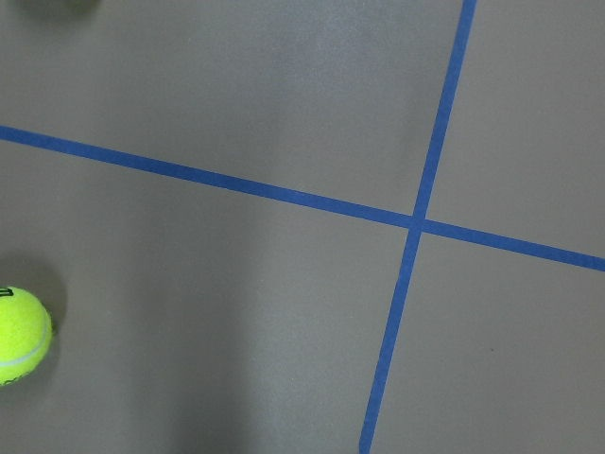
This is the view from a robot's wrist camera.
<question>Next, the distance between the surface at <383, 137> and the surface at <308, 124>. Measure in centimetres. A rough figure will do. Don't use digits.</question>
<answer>Six centimetres.</answer>
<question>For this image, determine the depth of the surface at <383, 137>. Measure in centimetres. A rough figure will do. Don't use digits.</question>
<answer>Thirty-three centimetres.</answer>
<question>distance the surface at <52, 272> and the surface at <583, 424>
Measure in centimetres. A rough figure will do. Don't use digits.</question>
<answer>Forty-four centimetres.</answer>
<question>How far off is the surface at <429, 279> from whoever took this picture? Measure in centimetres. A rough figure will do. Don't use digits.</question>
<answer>Thirty-four centimetres.</answer>
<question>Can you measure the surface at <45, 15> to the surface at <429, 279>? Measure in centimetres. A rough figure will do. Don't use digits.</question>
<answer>Thirty-five centimetres.</answer>
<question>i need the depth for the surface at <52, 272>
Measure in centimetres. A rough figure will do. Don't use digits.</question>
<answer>Thirty-three centimetres.</answer>
